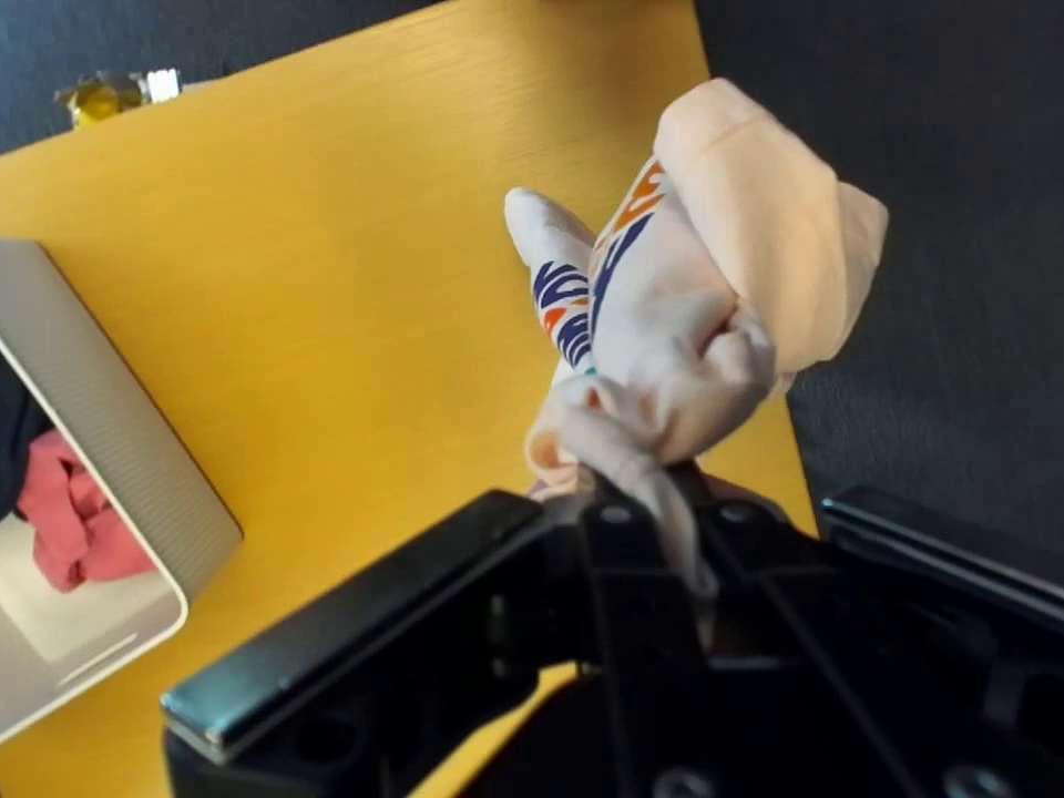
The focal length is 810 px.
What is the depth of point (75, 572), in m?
0.754
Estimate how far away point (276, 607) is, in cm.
84.0
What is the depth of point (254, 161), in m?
0.753
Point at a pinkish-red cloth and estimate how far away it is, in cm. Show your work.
Position in the image: (78, 521)
Edges: (27, 463), (106, 581)
Apparent size = sqrt((106 - 27)**2 + (581 - 463)**2) = 142 px
True size ~ 12.8 cm
Depth = focal length * true size / apparent size = 810 * 12.8 / 142 = 73.0 cm
